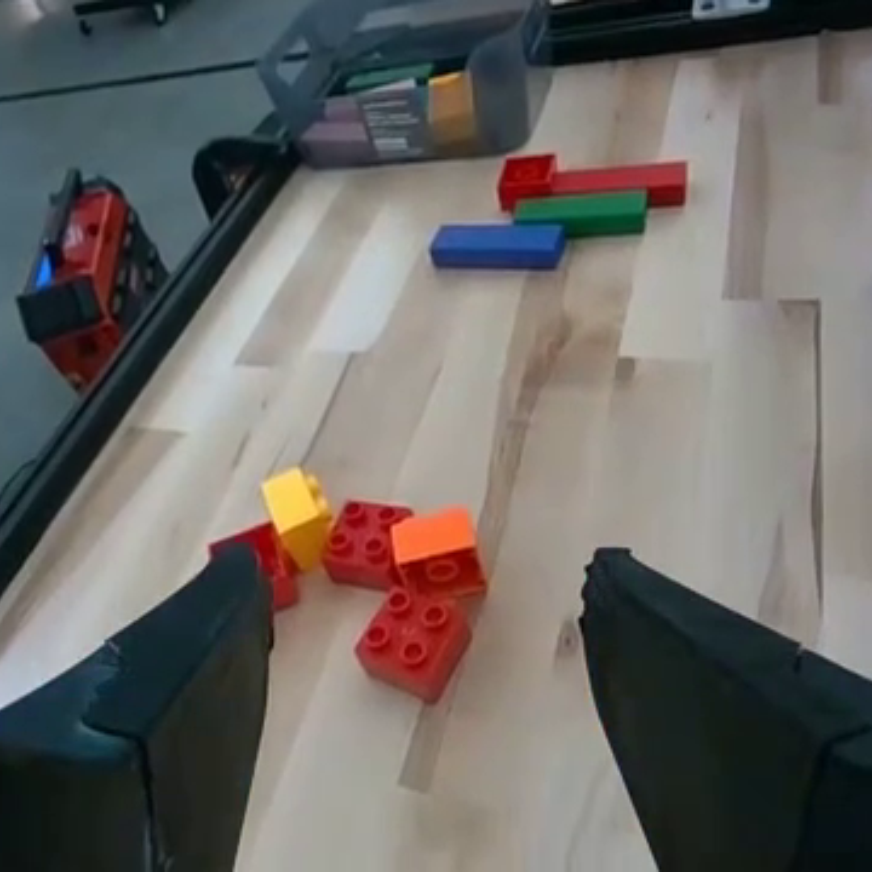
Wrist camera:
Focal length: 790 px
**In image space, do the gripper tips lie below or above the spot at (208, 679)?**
above

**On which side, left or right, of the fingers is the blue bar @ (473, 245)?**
right

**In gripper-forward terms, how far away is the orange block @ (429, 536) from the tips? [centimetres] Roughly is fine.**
approx. 18 centimetres

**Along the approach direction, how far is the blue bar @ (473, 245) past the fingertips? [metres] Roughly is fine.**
approx. 0.37 metres

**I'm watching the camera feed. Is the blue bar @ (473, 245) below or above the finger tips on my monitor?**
above

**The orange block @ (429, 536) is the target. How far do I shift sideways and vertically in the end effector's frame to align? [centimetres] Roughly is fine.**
2 centimetres right and 8 centimetres down

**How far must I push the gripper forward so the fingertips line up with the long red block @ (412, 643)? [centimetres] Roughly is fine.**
approx. 15 centimetres

